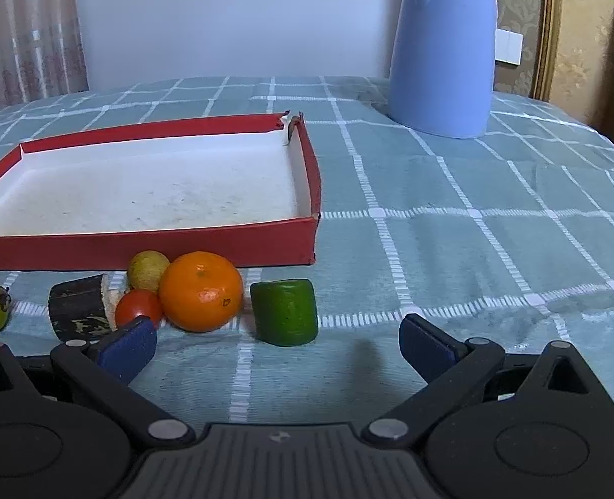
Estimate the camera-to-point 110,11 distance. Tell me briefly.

Measured from the camera, point 110,11 is 1.016 m away.

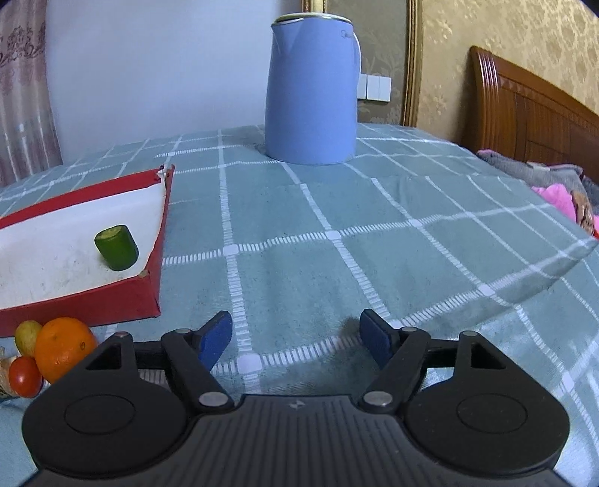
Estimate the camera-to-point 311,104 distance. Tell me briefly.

Measured from the camera, point 311,104 is 0.349 m away.

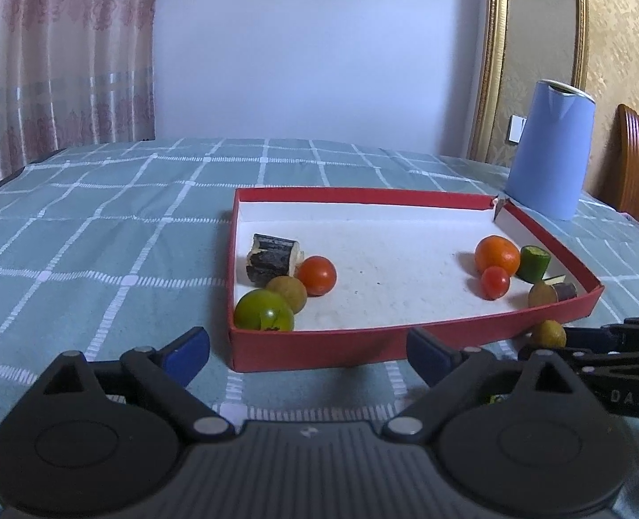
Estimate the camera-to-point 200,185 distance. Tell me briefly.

Measured from the camera, point 200,185 is 0.391 m away.

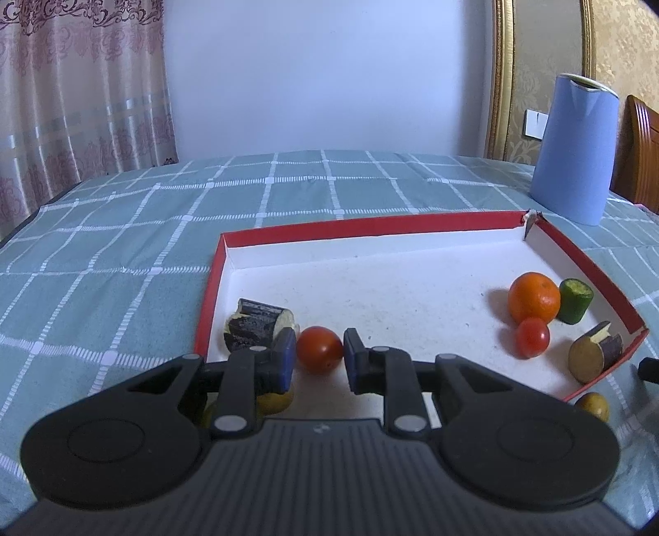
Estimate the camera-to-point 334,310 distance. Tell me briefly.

Measured from the camera, point 334,310 is 0.211 m away.

